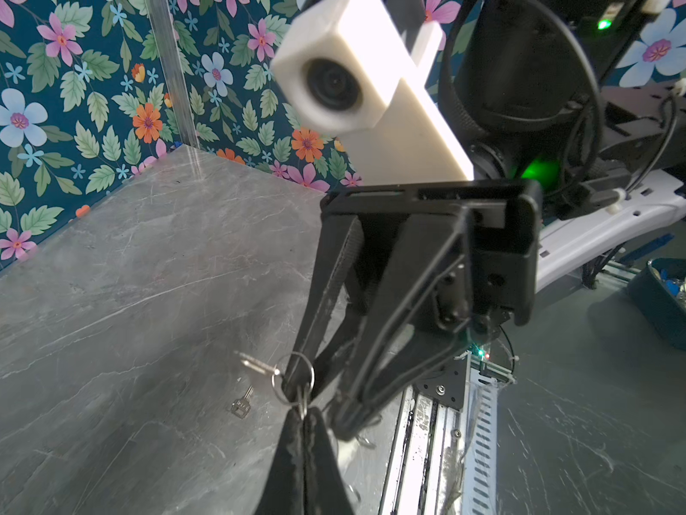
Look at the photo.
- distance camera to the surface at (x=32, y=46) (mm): 422
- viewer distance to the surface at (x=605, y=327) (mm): 574
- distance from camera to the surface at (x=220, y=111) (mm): 728
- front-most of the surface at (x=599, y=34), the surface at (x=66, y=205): surface at (x=599, y=34)
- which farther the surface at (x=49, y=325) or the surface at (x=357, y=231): surface at (x=49, y=325)
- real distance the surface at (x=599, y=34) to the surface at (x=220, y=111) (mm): 778
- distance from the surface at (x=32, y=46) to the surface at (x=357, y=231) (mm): 680
